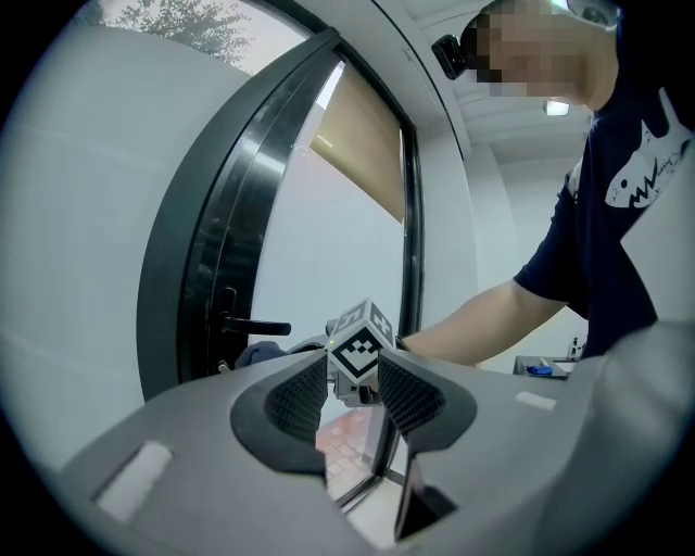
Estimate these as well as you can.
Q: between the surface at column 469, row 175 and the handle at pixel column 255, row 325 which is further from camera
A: The surface at column 469, row 175 sits farther back.
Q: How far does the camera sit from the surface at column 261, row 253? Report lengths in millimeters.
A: That's 307 millimeters.
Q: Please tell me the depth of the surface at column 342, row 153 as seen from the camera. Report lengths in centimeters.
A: I'd estimate 46.6 centimeters.
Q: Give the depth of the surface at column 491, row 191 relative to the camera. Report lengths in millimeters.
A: I'd estimate 1077 millimeters.
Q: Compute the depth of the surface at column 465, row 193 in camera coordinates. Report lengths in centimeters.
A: It's roughly 77.6 centimeters from the lens.
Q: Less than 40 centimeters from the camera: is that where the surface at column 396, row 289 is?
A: Nope.
